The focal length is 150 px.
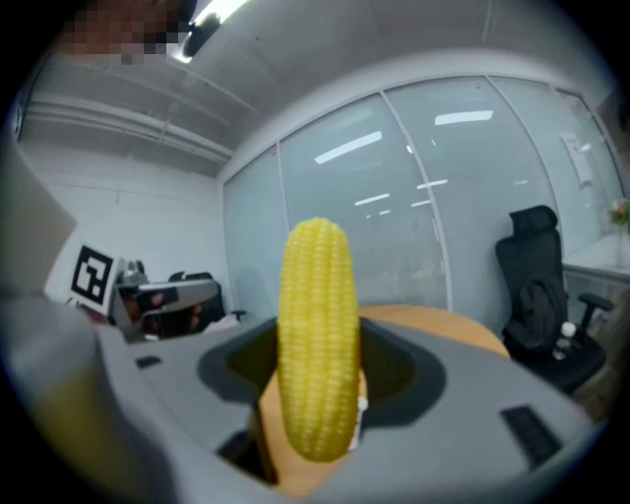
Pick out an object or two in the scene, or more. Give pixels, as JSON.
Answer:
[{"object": "corn cob", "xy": [317, 336]}]

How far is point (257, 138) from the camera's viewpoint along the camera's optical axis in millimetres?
1534

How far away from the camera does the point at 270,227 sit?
140.3 cm

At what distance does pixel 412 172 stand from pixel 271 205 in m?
1.228

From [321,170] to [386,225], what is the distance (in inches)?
26.61

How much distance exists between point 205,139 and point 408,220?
240.5 centimetres

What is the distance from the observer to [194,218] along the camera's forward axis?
164.4 centimetres

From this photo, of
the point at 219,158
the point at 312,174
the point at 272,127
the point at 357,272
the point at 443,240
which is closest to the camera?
the point at 443,240

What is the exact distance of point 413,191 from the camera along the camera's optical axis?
0.808m

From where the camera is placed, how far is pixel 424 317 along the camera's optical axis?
0.585 metres

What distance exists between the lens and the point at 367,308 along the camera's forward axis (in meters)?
0.922

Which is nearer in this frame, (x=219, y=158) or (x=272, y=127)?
(x=272, y=127)

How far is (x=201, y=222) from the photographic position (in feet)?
5.611

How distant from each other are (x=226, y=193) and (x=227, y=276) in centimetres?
115.6

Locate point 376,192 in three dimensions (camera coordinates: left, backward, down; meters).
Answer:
(-0.397, -0.925, -0.375)

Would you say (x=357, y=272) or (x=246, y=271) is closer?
(x=357, y=272)

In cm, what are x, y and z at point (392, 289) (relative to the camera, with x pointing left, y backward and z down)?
(-48.5, -88.4, 27.1)

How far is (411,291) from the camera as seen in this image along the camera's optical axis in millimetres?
823
